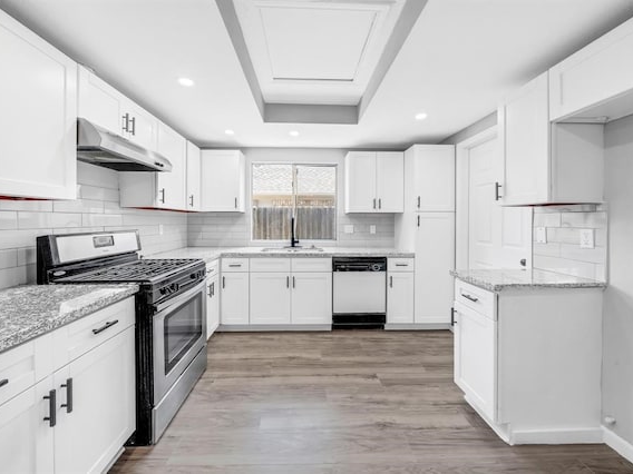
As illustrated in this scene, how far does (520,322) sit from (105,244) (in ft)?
9.05

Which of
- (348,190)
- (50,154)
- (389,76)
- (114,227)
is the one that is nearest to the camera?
(50,154)

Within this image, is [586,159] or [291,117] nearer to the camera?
[586,159]

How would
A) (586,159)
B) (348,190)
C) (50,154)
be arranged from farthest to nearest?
(348,190) > (586,159) > (50,154)

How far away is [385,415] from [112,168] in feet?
8.95

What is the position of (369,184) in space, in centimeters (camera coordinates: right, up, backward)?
(65, 65, -422)

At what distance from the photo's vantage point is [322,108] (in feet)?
11.4

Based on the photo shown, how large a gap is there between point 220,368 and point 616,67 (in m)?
3.18

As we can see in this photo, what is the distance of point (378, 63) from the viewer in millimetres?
2628

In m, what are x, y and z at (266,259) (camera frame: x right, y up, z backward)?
(-0.56, -0.26, -3.84)

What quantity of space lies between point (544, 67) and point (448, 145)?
1.73m

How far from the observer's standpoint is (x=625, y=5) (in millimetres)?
1598

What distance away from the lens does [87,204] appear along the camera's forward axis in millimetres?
2481

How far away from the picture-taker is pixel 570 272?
2203 millimetres

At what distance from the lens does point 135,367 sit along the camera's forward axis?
184cm

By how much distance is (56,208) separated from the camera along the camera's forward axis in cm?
217

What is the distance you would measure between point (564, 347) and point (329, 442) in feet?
4.76

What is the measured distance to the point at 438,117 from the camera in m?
3.25

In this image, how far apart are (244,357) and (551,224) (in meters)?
2.69

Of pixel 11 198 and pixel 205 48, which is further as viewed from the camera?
pixel 205 48

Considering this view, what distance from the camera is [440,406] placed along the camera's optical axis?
2.34 m

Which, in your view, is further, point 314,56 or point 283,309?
point 283,309

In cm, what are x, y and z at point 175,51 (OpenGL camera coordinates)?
(-84, 110, -204)
